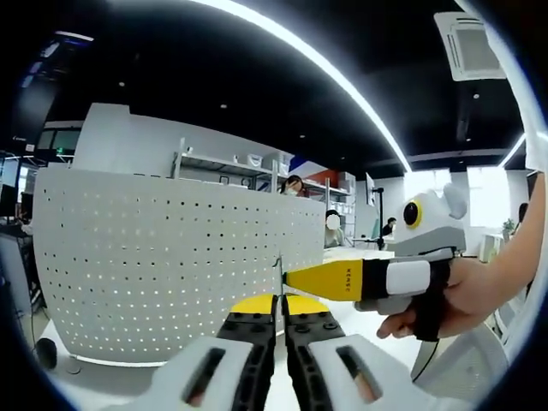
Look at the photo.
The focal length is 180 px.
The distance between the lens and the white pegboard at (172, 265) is 0.26 m.
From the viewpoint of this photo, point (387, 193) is 5.01 m away.
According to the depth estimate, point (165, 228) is 0.25 m from the camera.
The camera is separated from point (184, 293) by 0.27 m.
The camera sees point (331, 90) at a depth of 2.07 m.
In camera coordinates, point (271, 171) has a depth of 2.85 m.
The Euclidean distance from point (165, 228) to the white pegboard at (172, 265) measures 0.06 m.
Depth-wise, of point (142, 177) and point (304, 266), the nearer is point (142, 177).
